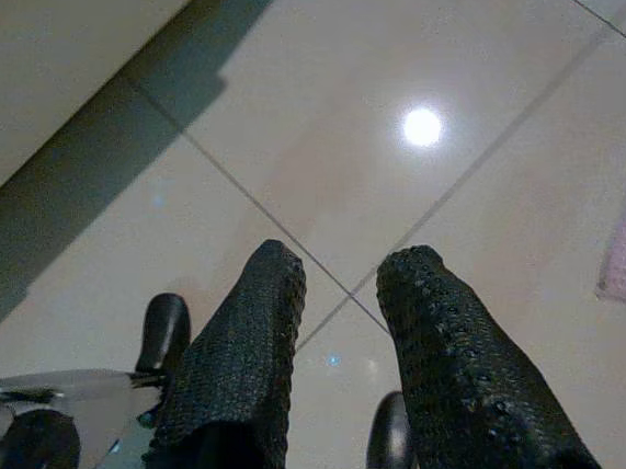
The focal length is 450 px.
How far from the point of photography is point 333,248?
0.66 m

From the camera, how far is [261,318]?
70 millimetres

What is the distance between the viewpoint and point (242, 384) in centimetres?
6.1

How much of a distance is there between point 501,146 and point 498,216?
0.11 meters

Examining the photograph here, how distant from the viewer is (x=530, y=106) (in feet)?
2.18

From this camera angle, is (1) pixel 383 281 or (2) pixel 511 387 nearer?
(2) pixel 511 387

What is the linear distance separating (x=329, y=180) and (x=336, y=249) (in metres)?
0.11

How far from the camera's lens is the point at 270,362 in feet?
0.21

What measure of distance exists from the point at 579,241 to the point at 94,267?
2.409ft

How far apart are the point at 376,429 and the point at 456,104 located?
49.3 centimetres

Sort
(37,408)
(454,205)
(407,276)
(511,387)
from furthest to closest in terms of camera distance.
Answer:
(454,205)
(37,408)
(407,276)
(511,387)

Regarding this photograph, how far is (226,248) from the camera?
67.9 centimetres

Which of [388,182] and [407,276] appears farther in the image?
[388,182]

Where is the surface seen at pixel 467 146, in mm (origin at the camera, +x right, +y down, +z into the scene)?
(235, -134, 664)

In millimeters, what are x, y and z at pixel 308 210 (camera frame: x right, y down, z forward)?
(-7, -36, 674)

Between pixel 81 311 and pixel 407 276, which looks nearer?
pixel 407 276

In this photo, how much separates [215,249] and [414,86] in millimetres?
403

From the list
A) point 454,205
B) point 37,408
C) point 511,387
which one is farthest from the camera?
point 454,205

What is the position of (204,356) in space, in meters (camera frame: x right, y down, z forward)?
(-0.016, 0.018, 0.066)

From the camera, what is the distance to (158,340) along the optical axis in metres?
0.65

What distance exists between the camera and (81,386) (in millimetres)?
410

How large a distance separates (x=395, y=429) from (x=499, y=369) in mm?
587

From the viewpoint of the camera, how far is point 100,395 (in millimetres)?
429
